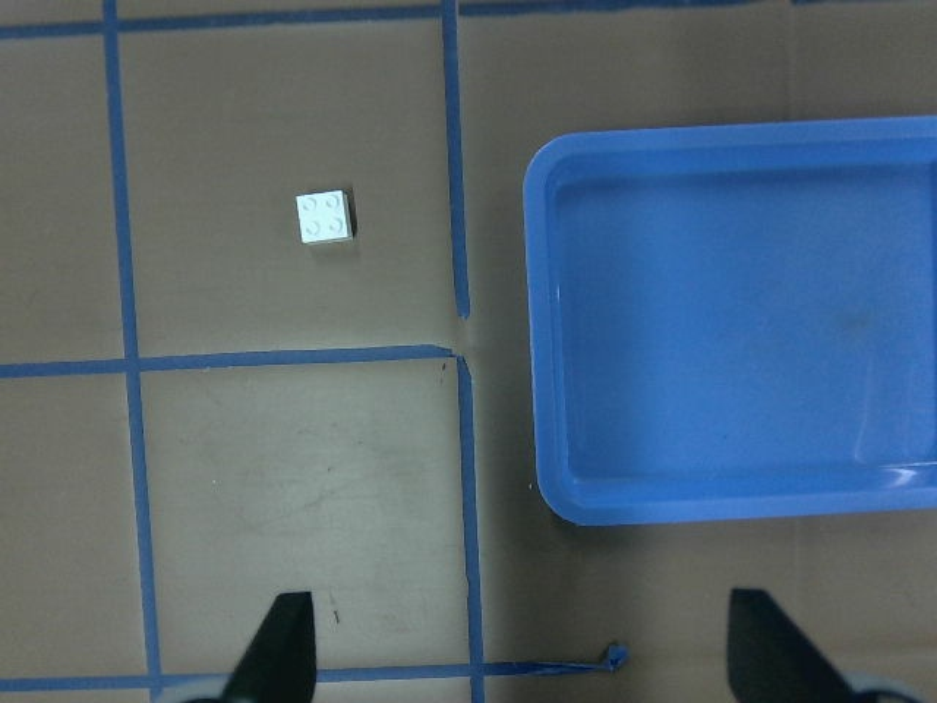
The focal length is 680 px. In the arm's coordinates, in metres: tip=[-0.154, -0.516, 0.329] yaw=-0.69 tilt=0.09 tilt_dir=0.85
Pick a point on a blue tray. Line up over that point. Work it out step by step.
Blue tray: pixel (729, 279)
Going straight down, the gripper lands at: (492, 424)
Gap right in the picture ≈ 0.172 m
Gap up in the picture ≈ 0.101 m
Picture right, in the arm's axes = (cos(yaw), sin(yaw)) = (cos(-0.69), sin(-0.69)) = (0.771, -0.637)
Picture up, in the arm's axes = (-sin(yaw), cos(yaw)) = (0.637, 0.771)
Move = gap right · picture right + gap up · picture up = 0.172 · (0.771, -0.637) + 0.101 · (0.637, 0.771) = (0.197, -0.032) m
Goal = tip + move = (-0.154, -0.516) + (0.197, -0.032) = (0.043, -0.548) m
Distance to move = √(0.197² + (-0.032)²) = 0.200 m
Lined up already (within 0.02 m)? 0.200 ≥ 0.02, so no
